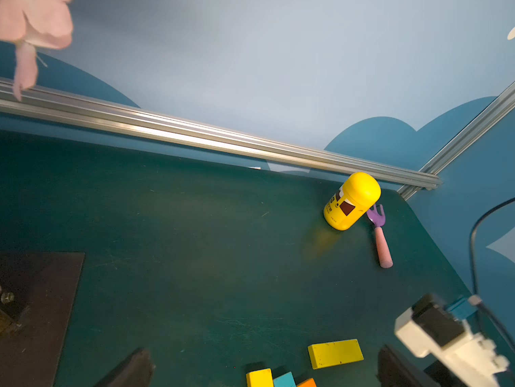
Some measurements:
Checking alignment with the yellow block seen at (x=332, y=353): does the arm go left or right?
Right

How much do the fingers need to go left or right to get in line with the dark base plate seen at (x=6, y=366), in m?
Left 0.243m

In the wrist-mounted camera's frame, is an up or a down shift needed to point at the yellow block seen at (x=332, y=353)?
Down

Approach-axis distance from fingertips to the yellow block seen at (x=332, y=353), please. Measure in m.
0.147m

Give the up/down error between the gripper's forward axis and the dark base plate, measured in the wrist camera view. Measure in m.
Down 0.126m

Tell me how much farther the gripper must advance to line up with the dark base plate. Measure in m.
0.068m

